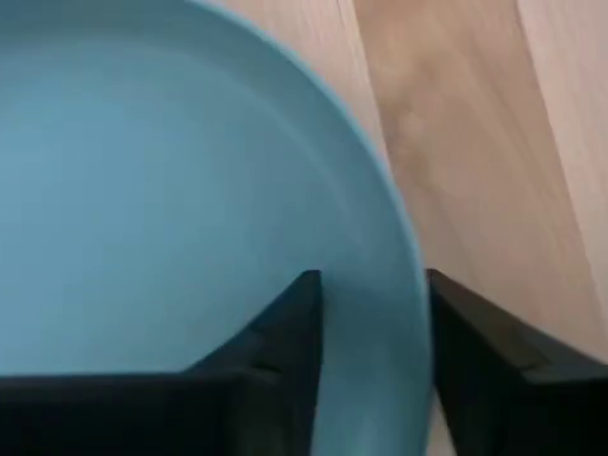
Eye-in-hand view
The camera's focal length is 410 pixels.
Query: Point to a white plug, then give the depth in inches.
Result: White plug not visible.
Query: What's the range from the camera to the point at (x=153, y=208)?
Result: 4.7 inches.
Query: Can the camera see the plate right now? (Y/N)
Result: Y.
